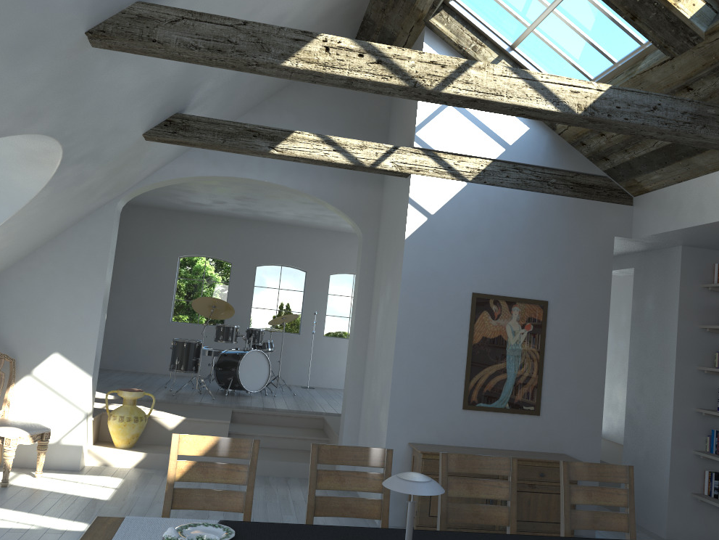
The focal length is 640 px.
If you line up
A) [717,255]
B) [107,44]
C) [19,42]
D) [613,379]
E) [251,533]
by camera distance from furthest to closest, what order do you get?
[613,379], [717,255], [107,44], [19,42], [251,533]

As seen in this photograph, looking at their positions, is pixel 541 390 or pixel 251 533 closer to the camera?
pixel 251 533

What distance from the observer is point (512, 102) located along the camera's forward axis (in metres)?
3.90

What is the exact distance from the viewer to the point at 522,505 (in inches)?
213

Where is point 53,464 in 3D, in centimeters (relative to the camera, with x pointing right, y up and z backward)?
(-299, -189, -629)

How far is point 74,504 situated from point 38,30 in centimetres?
380

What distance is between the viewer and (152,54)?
3.69 m

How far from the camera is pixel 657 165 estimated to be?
552 cm

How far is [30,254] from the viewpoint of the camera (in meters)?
6.39

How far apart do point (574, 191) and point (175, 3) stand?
3.95m

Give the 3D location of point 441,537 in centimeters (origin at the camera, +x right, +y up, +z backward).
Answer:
(38, -123, -296)

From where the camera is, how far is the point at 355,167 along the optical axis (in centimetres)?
581

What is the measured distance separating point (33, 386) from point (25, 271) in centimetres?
114

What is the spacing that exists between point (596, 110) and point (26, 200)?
4317 mm

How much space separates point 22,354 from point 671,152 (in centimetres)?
621

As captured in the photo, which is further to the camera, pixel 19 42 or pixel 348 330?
pixel 348 330

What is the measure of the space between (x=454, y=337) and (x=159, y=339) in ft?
23.8

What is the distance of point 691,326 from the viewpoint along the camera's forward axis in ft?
20.3

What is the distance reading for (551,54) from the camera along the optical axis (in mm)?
5648

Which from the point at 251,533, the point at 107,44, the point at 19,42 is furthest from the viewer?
the point at 107,44

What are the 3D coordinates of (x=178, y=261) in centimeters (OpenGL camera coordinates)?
(-330, 15, -1173)

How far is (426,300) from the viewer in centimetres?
575

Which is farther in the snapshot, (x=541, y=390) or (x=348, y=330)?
(x=348, y=330)
